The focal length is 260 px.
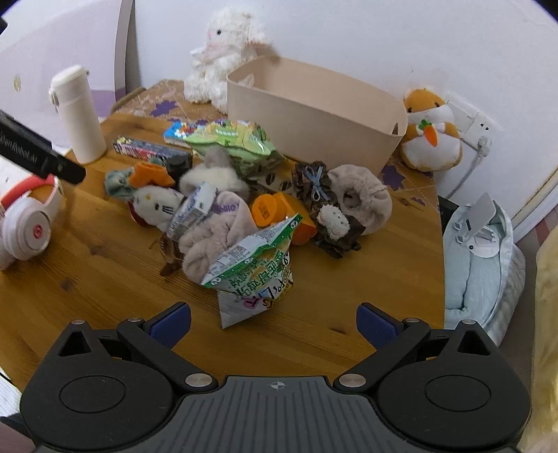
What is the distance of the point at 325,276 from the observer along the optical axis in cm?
31.9

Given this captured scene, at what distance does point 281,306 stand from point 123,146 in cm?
37.2

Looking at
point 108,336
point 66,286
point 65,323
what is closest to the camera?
point 108,336

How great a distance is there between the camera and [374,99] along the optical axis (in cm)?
44.0

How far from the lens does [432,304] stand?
0.316m

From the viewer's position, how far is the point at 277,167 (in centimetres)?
41.3

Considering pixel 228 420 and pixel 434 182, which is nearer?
pixel 228 420

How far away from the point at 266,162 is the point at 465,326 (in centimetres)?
34.3

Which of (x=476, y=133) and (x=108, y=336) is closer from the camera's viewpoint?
(x=108, y=336)

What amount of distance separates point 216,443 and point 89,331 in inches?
2.49

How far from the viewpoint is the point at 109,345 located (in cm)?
7.4

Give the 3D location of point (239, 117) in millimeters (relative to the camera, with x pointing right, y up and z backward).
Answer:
(-59, 206, -385)

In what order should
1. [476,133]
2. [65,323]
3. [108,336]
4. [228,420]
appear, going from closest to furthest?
[228,420]
[108,336]
[65,323]
[476,133]

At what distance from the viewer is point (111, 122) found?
44.5 cm

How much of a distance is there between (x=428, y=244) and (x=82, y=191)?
1.895ft

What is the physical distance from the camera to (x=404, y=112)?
38.0 cm

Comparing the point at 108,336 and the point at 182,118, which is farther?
the point at 182,118

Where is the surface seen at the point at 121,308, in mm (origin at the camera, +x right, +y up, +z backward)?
(-178, -74, -256)

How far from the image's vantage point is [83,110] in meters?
0.288

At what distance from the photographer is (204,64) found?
427mm

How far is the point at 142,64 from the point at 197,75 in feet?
0.966

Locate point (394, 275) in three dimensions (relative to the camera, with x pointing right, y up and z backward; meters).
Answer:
(0.164, -0.043, -0.334)

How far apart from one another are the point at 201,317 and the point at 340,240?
0.616 feet
